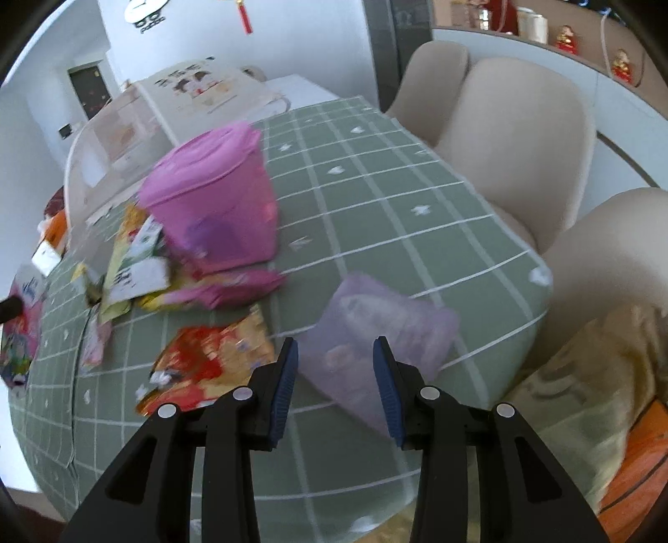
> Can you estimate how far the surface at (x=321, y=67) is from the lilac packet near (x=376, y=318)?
approximately 2033 mm
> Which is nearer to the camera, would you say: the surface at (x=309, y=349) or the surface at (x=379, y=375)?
the surface at (x=379, y=375)
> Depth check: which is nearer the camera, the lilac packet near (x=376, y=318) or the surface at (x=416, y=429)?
the surface at (x=416, y=429)
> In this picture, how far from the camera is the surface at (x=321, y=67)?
approximately 1407 mm
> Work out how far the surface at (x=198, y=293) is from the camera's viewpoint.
approximately 137 mm
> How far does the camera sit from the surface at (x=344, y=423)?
approximately 117 mm
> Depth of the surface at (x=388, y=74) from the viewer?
approximately 1302 mm
